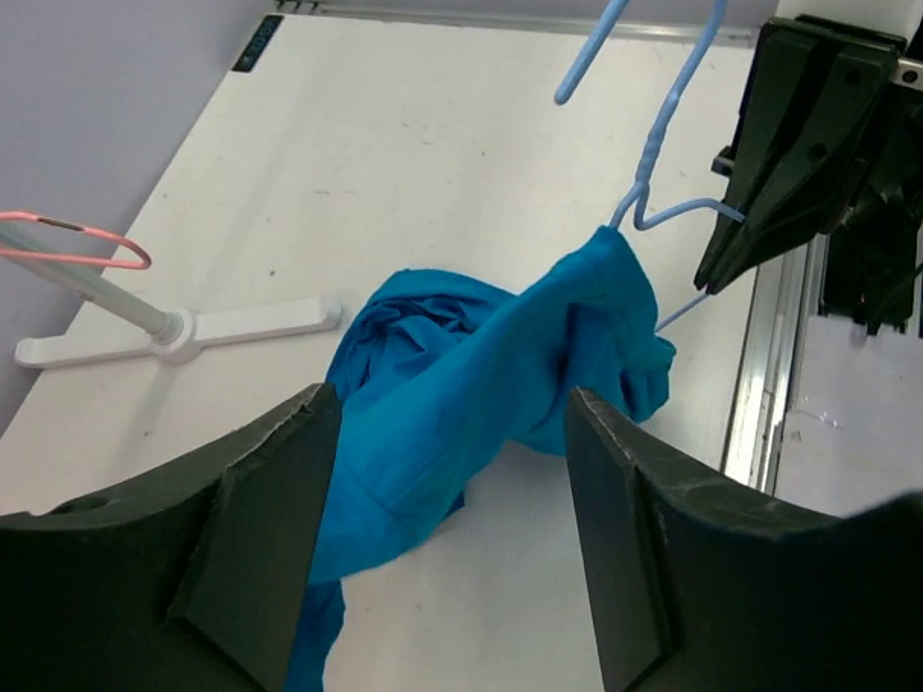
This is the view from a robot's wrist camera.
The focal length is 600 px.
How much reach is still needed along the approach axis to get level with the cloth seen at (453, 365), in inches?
1.8 inches along the approach axis.

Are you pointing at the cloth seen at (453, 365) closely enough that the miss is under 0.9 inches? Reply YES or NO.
NO

